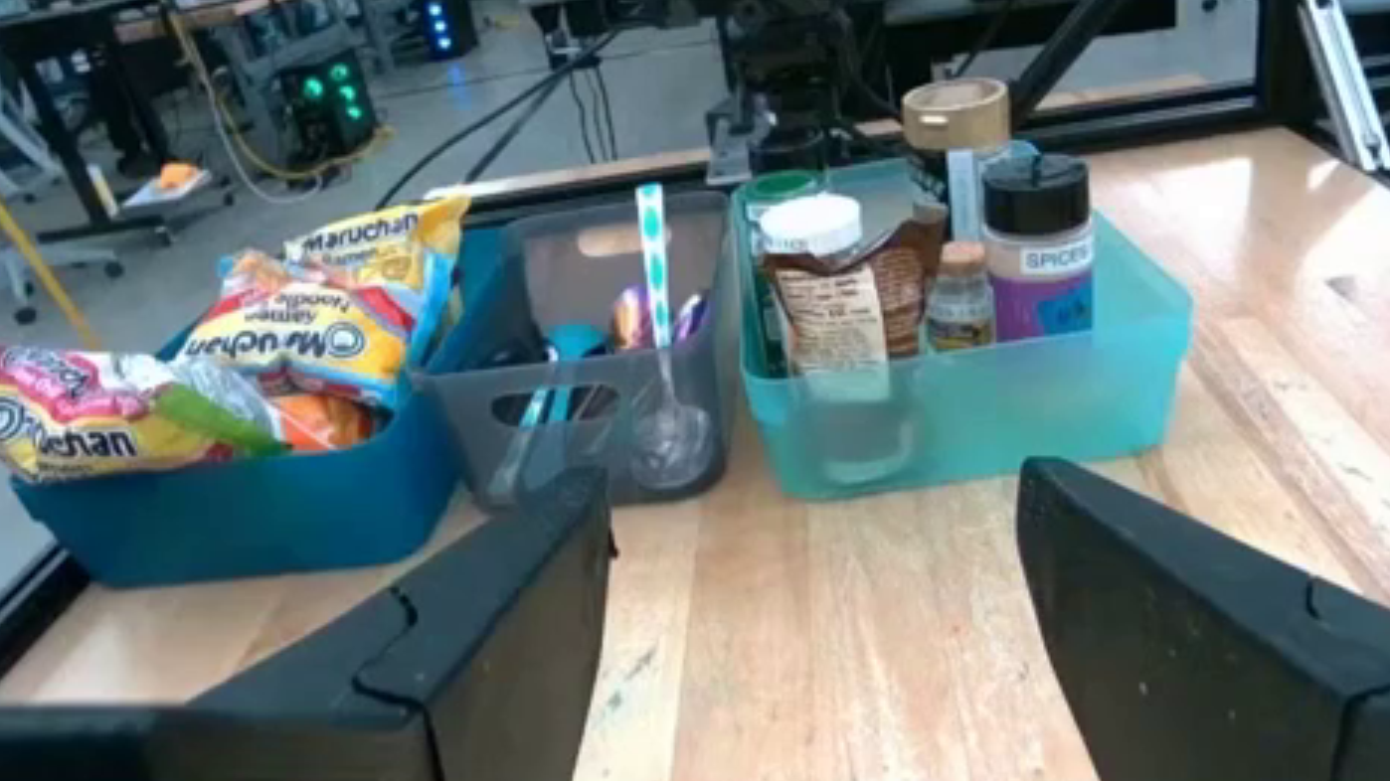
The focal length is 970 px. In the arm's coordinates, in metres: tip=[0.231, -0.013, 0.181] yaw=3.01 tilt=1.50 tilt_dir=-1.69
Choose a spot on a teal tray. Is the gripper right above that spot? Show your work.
Teal tray: pixel (926, 421)
Where the gripper would land: below the image
Error right in the image ≈ 0.050 m
Error up in the image ≈ 0.251 m
Image right, in the arm's axes = (cos(yaw), sin(yaw)) = (cos(3.01), sin(3.01)) = (-0.991, 0.131)
Image up, in the arm's axes = (-sin(yaw), cos(yaw)) = (-0.131, -0.991)
Move = error right × image right + error up × image up = 0.050 × (-0.991, 0.131) + 0.251 × (-0.131, -0.991) = (-0.082, -0.242) m
Target = tip + move = (0.231, -0.013) + (-0.082, -0.242) = (0.149, -0.255) m
Distance to move = √((-0.082)² + (-0.242)²) = 0.256 m
Lined up (within 0.02 m)? 0.256 ≥ 0.02, so no
